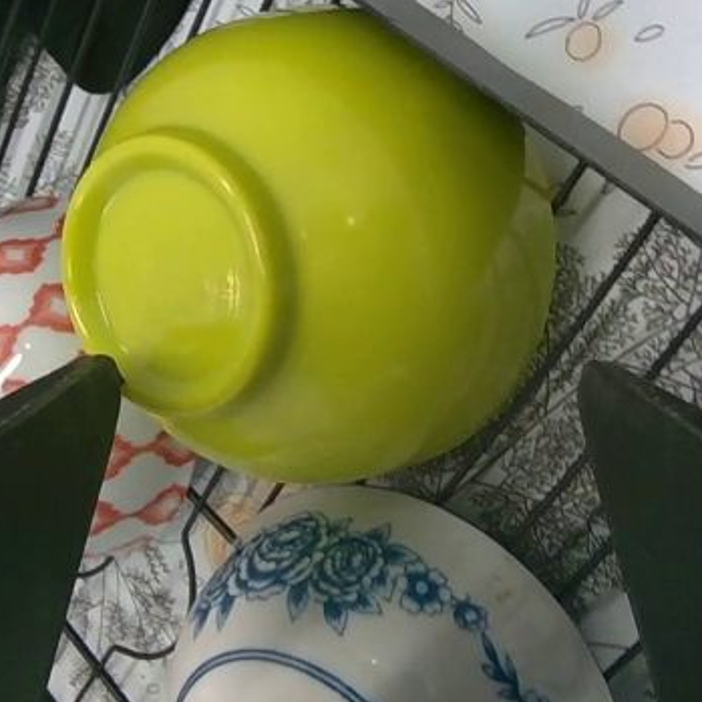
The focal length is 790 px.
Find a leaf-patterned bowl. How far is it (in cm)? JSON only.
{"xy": [365, 626], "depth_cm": 15.8}
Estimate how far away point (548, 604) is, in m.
0.168
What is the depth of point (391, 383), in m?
0.142
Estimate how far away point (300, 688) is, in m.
0.157
